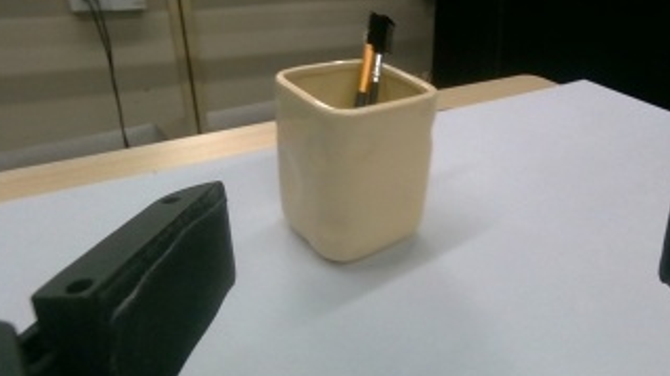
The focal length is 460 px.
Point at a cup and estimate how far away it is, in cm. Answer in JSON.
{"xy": [353, 152], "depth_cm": 25.1}
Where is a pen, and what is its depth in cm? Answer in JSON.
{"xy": [381, 26], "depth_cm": 31.5}
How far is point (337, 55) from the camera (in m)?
1.707
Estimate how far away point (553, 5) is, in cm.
130.3
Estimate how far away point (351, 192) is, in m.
0.264
